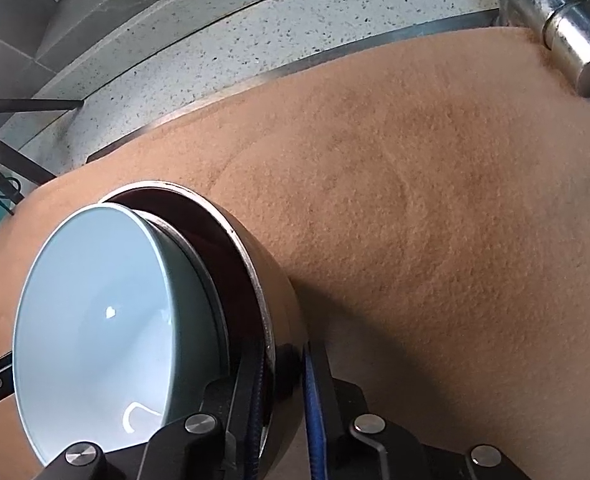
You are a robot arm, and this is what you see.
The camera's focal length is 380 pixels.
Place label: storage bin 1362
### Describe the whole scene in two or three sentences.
Nested bowls are at the left on a brown surface, with a smooth pale blue one innermost. Black gripper fingers reach in from the bottom edge beside the bowls. A speckled grey surface runs along the top, and part of a shiny metallic object shows in the top right corner.

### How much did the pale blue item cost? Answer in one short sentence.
The photo can't tell me what it cost.

### Measure the straight-line distance from the surface at 516,9 to the point at 278,306. Measure in m.
I'd say 0.193m.

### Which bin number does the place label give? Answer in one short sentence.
The label gives bin number 1362.

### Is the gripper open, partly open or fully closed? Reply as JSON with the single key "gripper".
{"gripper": "partly open"}

